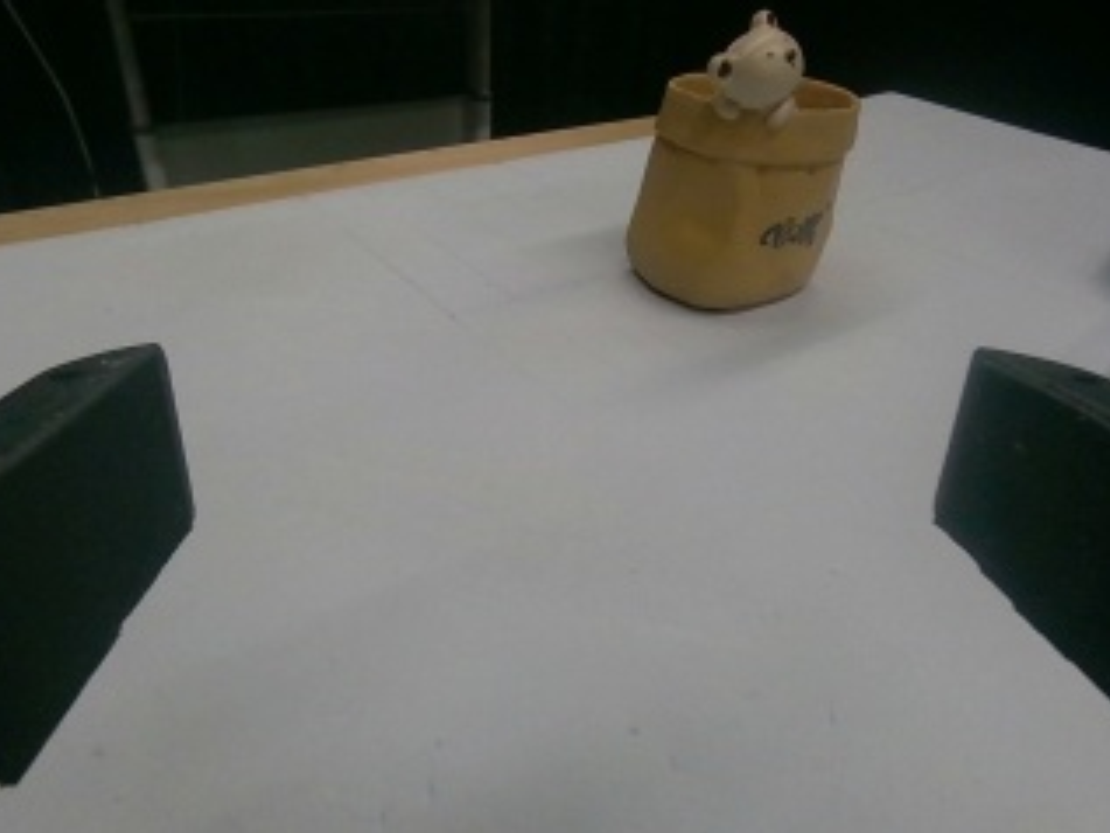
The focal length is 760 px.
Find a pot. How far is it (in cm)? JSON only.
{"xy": [737, 194], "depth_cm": 28.0}
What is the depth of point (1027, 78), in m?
1.178
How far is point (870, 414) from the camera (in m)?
0.254
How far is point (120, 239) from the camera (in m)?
0.338
